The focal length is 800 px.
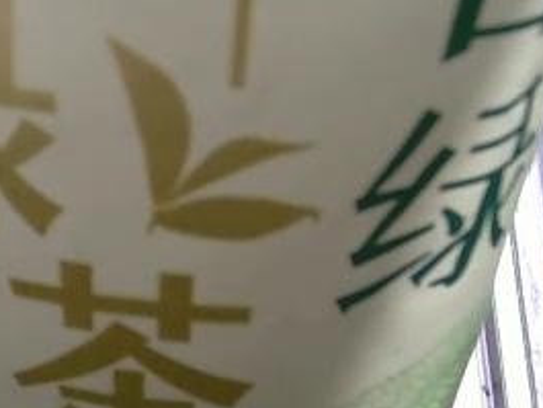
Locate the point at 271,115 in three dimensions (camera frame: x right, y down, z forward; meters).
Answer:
(0.000, -0.005, 0.047)

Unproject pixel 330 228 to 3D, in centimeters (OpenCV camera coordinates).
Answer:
(0.4, 0.2, 5.2)

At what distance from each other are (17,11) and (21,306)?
0.064ft

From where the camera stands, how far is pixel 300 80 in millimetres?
46

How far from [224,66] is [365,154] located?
0.035 feet

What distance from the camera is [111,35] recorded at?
43mm

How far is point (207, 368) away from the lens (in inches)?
2.15

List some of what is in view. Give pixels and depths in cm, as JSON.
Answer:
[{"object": "green-tea label", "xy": [103, 165], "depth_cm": 4.6}]

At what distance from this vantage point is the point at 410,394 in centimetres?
6.6

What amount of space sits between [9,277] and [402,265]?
0.026 meters

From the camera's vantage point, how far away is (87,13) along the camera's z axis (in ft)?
0.139

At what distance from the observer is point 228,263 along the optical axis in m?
0.051

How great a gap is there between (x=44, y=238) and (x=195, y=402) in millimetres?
16

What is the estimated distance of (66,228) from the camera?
1.89 inches

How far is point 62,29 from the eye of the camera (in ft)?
0.139
